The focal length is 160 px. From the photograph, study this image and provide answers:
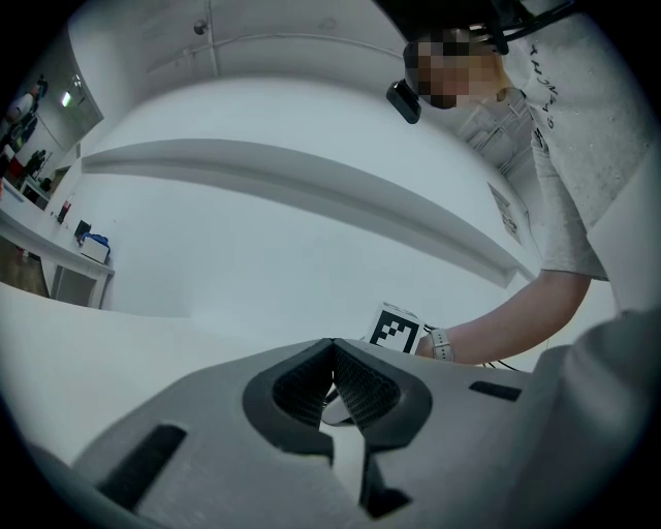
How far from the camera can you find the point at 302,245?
0.596 m

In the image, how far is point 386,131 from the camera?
74.6 cm

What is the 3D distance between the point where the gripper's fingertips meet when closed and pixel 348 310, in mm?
462

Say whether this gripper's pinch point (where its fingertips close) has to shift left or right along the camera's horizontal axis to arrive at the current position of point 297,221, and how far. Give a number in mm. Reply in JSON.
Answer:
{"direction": "left", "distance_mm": 142}

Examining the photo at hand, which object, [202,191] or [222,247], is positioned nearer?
[222,247]

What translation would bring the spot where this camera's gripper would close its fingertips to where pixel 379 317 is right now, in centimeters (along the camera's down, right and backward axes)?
(1.8, 5.6, -8.1)

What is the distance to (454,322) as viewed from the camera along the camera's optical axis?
62.1cm

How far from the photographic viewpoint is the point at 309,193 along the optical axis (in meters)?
0.681

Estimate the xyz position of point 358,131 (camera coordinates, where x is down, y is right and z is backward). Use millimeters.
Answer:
(-697, 152, -677)

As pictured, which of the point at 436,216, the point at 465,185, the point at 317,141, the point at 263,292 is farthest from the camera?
the point at 465,185

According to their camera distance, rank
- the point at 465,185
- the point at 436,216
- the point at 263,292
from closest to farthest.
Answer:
the point at 263,292 < the point at 436,216 < the point at 465,185

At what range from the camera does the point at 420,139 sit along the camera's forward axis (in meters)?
0.822

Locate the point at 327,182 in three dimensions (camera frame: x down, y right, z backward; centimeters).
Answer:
(-36.7, -1.1, -66.4)

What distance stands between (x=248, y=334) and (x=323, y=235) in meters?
0.463

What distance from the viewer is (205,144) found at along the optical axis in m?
0.521

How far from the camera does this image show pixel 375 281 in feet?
1.993

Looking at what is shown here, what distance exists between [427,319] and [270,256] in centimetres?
70.5

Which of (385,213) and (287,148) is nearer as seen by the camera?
(287,148)

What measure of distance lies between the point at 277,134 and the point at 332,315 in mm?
793

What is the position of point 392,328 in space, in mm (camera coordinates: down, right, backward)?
(84, 80, -183)

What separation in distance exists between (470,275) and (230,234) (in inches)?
49.19

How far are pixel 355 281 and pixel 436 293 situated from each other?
0.414 m

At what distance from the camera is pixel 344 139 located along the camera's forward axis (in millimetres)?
621

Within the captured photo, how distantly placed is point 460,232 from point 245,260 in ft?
3.450

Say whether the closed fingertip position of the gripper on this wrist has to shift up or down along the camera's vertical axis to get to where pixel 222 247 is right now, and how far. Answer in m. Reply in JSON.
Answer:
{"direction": "up", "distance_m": 0.113}

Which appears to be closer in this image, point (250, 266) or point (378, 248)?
point (250, 266)

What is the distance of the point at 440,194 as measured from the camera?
631 mm
